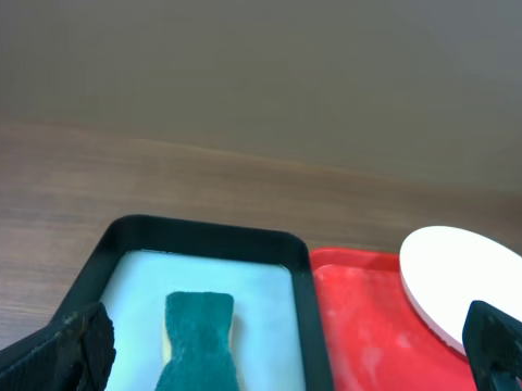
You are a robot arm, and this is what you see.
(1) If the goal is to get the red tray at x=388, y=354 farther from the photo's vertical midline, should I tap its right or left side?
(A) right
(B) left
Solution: B
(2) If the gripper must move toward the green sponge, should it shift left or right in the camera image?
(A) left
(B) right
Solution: A
